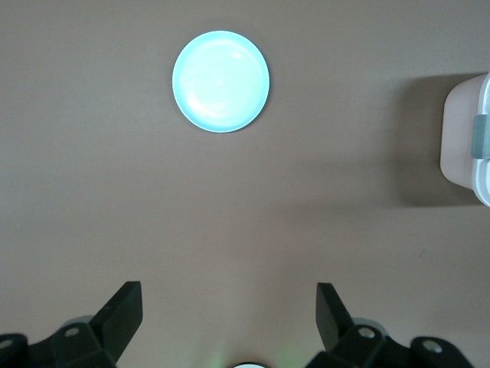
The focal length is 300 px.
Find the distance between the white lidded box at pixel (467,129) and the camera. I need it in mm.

roughly 481 millimeters

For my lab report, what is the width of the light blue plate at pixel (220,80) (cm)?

roughly 18.5 centimeters

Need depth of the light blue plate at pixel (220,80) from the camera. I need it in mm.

roughly 569 millimeters

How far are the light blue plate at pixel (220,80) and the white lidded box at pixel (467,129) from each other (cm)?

roughly 43.7 centimeters

